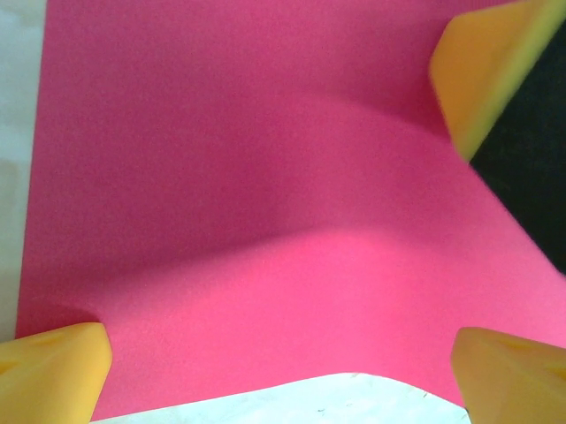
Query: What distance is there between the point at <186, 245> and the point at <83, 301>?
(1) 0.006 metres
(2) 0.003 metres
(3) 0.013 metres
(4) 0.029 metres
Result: 4
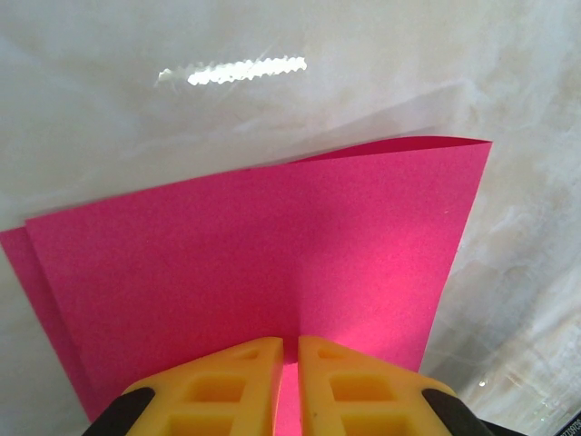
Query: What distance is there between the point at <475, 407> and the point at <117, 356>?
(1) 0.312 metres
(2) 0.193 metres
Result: 2
